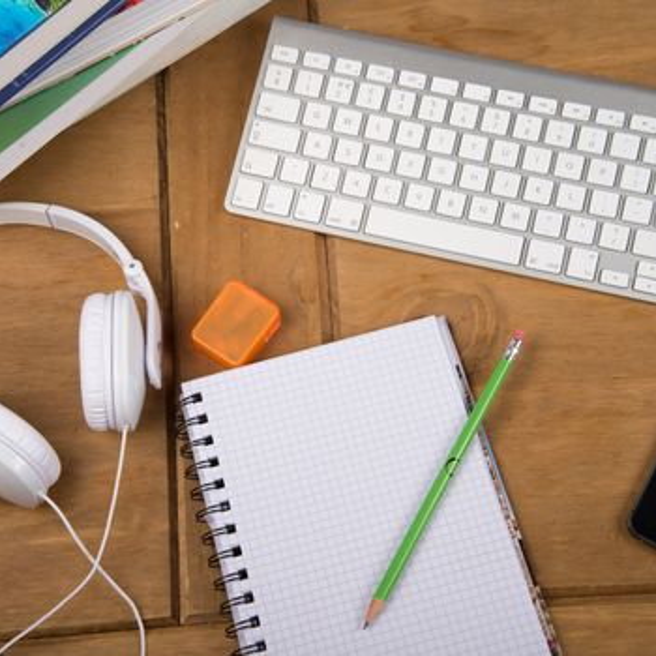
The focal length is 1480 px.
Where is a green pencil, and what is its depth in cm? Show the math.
Location: (439, 484)
Opposite edges: (364, 626), (521, 334)
Apparent span = sqrt((521 - 364)^2 + (626 - 334)^2) = 332 px
True span: about 18.3 cm
Depth = focal length * true span / apparent span = 1480 * 18.3 / 332 = 81.6 cm
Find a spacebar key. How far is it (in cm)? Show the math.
Location: (445, 235)
Opposite edges: (368, 220), (520, 252)
Apparent span = sqrt((520 - 368)^2 + (252 - 220)^2) = 155 px
True span: about 9.2 cm
Depth = focal length * true span / apparent span = 1480 * 9.2 / 155 = 87.8 cm
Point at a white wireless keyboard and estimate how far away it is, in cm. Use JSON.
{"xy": [488, 162], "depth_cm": 88.7}
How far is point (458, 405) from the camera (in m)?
0.843
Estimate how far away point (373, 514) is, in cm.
82.1
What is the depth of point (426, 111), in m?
0.897
